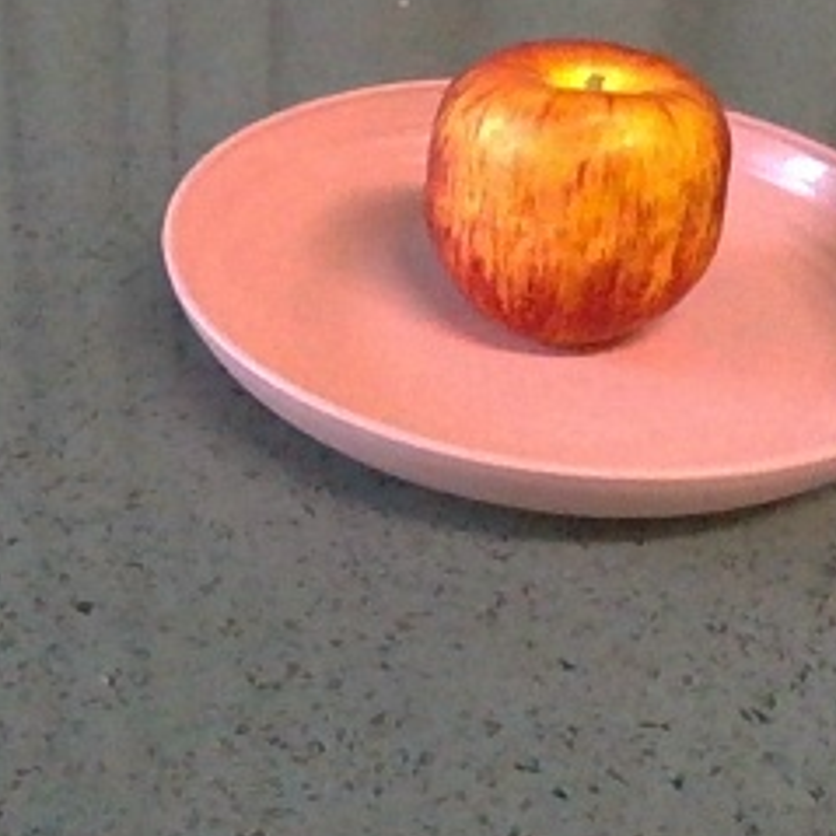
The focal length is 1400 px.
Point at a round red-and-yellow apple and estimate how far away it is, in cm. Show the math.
Pixel: (575, 162)
Endpoints: (560, 347), (590, 45)
Size in pixels = sqrt((590 - 560)^2 + (347 - 45)^2) = 303 px
Physical size ≈ 6.8 cm
Depth = focal length * physical size / size in pixels = 1400 * 6.8 / 303 = 31.4 cm
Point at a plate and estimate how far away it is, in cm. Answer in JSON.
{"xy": [823, 337], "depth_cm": 32.9}
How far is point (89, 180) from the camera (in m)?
0.428
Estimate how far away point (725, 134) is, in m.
0.311
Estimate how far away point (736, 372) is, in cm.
32.3
